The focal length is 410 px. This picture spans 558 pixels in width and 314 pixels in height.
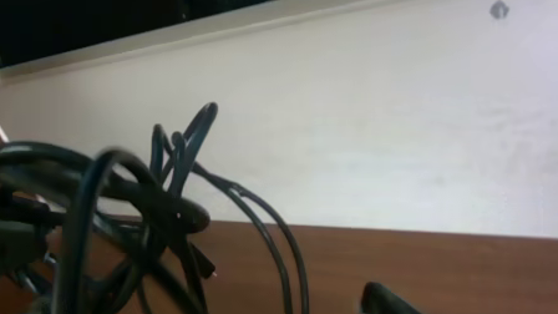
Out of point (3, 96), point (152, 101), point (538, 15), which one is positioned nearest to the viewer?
point (538, 15)

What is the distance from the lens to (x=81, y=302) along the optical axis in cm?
8.1

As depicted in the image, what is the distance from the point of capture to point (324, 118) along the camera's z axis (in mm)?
631

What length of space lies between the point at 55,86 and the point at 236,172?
42.1 cm

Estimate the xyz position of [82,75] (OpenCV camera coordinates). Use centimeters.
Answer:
(-38.1, -15.9, 74.4)

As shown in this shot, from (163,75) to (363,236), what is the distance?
1.435 ft

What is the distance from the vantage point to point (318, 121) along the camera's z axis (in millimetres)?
637

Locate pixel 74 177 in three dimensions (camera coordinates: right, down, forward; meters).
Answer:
(-0.067, 0.007, 0.124)

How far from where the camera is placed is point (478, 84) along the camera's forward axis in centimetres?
53.7

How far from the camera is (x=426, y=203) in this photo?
65.5cm

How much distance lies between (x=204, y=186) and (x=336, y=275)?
30.7 cm

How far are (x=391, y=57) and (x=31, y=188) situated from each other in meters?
0.50

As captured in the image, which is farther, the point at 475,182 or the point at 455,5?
the point at 475,182

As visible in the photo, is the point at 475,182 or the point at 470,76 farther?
the point at 475,182

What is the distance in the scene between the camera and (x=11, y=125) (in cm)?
90.2

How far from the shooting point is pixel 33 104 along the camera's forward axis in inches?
32.89

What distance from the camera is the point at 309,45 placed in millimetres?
577

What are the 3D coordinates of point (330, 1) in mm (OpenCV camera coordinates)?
(67, -206, 547)

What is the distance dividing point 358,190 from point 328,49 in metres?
0.24

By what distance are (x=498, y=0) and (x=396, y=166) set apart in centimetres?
25.3

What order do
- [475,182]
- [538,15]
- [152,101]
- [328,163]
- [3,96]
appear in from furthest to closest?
[3,96], [152,101], [328,163], [475,182], [538,15]

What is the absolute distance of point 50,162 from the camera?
127 millimetres

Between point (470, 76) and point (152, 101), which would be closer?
point (470, 76)
